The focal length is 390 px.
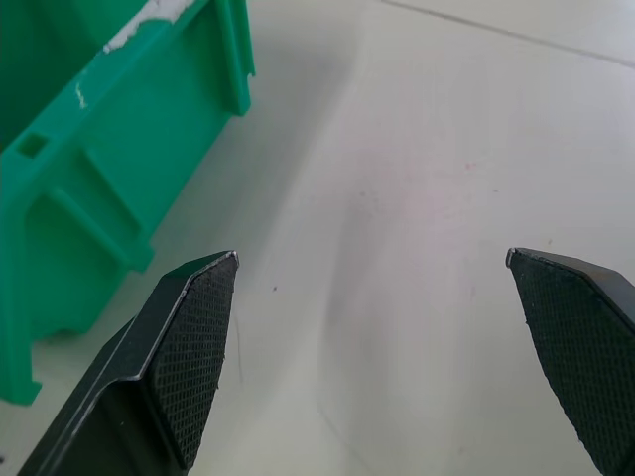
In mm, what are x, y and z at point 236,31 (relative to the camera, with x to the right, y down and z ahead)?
(-30, -82, 154)

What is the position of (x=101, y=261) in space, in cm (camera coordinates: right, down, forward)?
(-6.9, 0.8, 12.8)

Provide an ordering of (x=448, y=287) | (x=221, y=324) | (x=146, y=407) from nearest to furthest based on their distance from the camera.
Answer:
(x=146, y=407), (x=221, y=324), (x=448, y=287)

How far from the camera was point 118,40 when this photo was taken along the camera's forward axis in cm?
10.8

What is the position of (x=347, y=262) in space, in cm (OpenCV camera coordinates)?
(1.4, 1.0, 15.7)

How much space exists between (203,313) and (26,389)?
6.8 cm

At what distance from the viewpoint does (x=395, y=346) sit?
0.461 feet

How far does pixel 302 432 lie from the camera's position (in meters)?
0.127

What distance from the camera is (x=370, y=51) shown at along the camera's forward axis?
0.214 meters

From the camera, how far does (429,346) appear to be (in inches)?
5.50

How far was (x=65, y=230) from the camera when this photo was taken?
10.7cm

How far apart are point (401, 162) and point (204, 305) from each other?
130 mm

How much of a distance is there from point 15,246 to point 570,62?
0.263 meters

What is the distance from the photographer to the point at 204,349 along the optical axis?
0.076 m

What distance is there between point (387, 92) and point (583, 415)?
0.168m

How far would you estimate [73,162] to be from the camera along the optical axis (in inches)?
3.97

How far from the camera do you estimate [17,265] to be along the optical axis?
9.1 centimetres

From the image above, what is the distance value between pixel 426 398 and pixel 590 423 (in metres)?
0.066

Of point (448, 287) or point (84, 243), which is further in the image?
point (448, 287)

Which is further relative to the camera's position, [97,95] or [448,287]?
[448,287]

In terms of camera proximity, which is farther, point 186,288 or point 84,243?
point 84,243

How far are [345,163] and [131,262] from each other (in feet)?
0.326

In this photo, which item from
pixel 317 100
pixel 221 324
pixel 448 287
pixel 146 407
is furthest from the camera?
pixel 317 100
